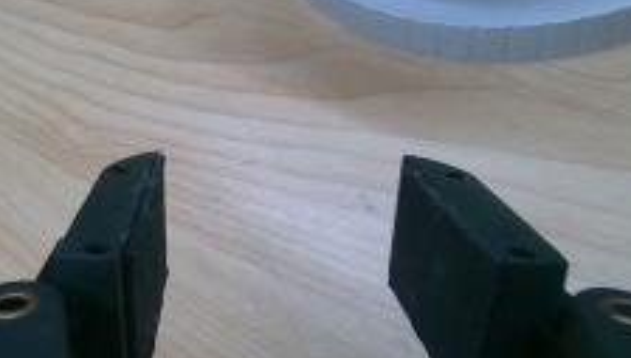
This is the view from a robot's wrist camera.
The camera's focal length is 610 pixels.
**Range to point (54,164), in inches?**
8.2 inches

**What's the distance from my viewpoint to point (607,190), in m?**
0.175 metres

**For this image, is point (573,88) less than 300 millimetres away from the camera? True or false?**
true

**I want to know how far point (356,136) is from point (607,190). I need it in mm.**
70 millimetres

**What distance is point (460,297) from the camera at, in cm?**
8.5 centimetres

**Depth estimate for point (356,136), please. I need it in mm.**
197 millimetres

